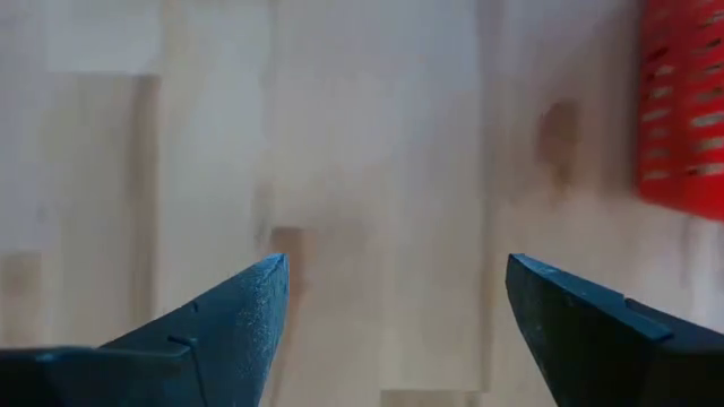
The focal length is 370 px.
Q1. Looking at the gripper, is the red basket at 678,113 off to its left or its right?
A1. right

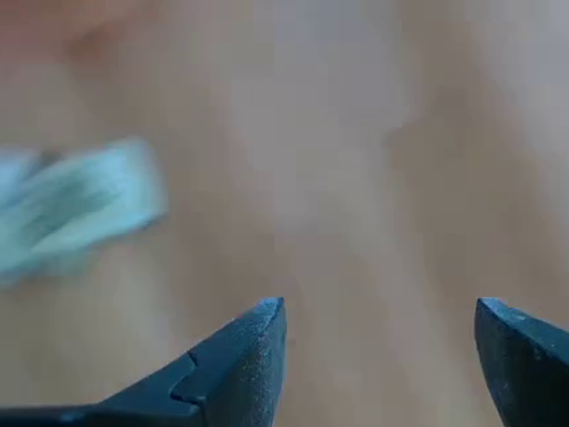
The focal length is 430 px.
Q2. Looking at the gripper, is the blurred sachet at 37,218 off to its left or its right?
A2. left

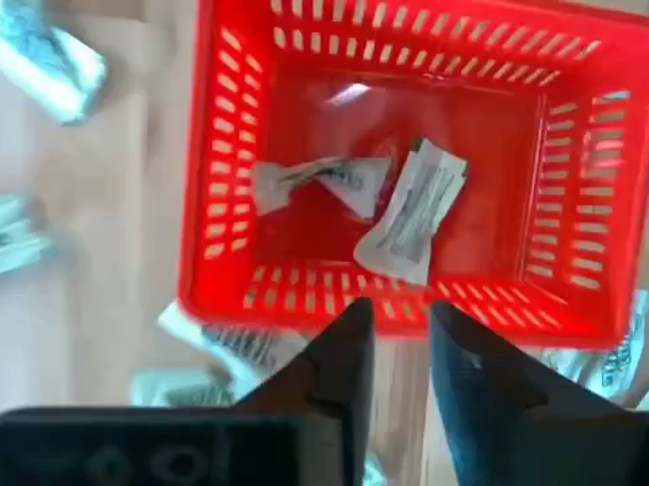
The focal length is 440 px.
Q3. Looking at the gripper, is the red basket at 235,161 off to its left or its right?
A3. left

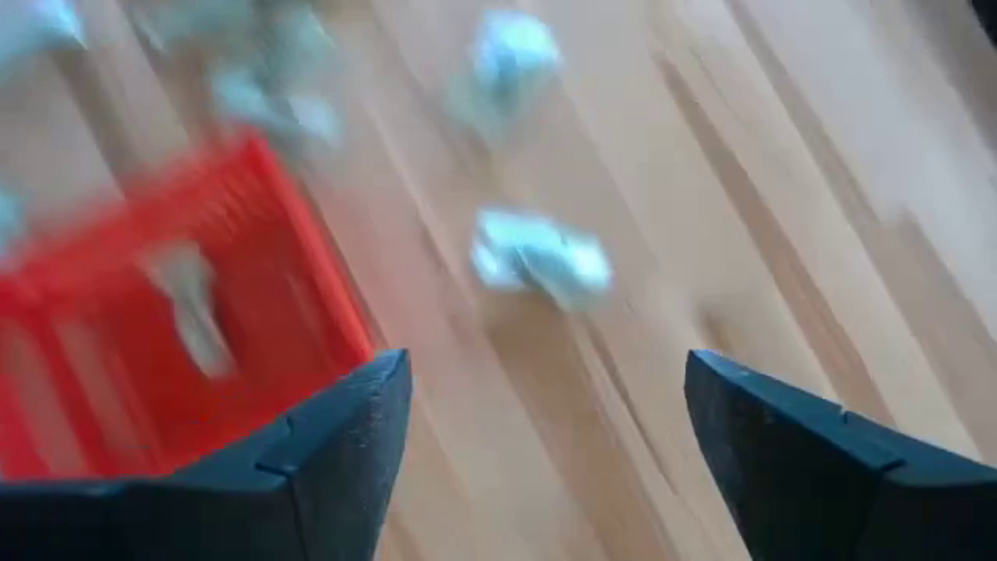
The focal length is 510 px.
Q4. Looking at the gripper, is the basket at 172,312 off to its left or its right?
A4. left

